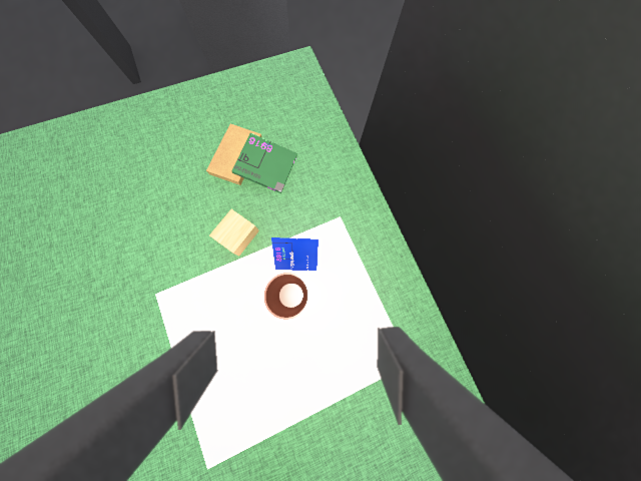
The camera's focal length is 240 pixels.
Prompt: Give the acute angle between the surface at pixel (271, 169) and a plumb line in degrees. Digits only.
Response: 80

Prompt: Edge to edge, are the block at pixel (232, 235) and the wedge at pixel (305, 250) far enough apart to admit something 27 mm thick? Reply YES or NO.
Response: YES.

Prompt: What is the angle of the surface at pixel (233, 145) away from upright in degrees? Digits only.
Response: 90

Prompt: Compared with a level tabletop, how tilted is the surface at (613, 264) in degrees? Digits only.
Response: 90

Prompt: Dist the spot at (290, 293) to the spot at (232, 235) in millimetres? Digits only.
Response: 153

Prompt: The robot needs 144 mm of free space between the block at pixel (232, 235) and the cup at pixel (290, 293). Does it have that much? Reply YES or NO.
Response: NO.

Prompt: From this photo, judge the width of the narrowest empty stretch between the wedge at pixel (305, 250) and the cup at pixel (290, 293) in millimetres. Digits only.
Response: 22

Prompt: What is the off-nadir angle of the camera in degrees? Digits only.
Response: 13

